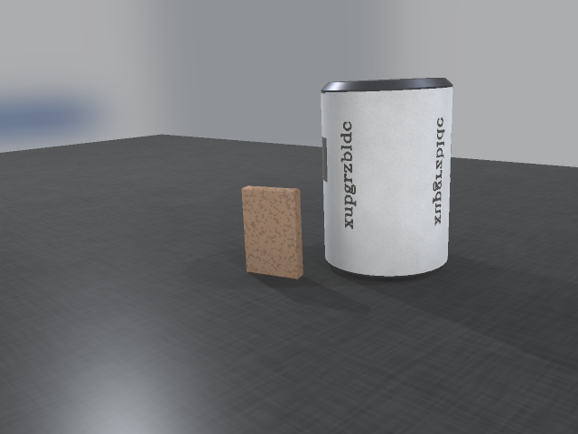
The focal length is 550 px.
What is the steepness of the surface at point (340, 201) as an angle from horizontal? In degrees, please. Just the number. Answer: 90
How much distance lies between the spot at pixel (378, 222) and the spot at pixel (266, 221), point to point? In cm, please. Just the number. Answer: 6
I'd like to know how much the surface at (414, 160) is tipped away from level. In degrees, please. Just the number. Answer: 90
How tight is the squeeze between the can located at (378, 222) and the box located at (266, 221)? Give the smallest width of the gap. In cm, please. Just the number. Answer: 2
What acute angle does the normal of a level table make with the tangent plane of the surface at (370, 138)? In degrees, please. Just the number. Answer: 0
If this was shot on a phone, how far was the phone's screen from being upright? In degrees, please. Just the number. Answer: 14
